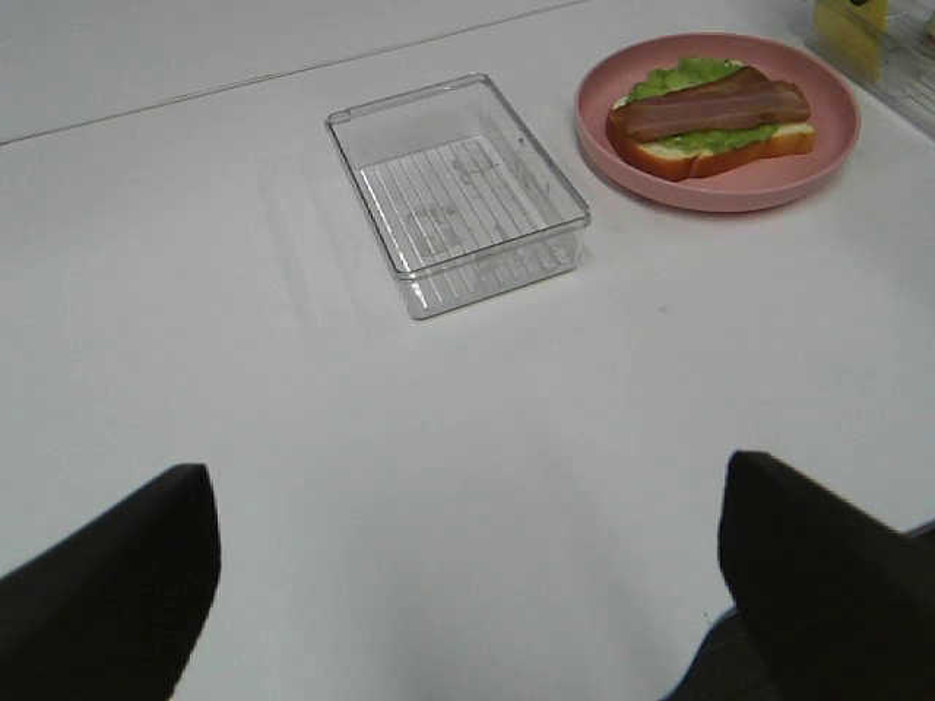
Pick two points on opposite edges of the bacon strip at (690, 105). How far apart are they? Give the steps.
Physical size ≈ 14.2 cm
Endpoints: (615, 116), (800, 90)
Apparent size = √((800 - 615)² + (116 - 90)²) = 187 px
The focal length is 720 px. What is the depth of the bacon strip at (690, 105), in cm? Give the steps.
Depth = focal length × physical size / apparent size = 720 × 14.2 / 187 = 54.7 cm
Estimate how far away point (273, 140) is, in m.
0.612
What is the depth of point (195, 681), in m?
0.336
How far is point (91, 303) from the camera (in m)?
0.500
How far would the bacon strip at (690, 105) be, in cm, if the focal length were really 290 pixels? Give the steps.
Depth = focal length × physical size / apparent size = 290 × 14.2 / 187 = 22.0 cm
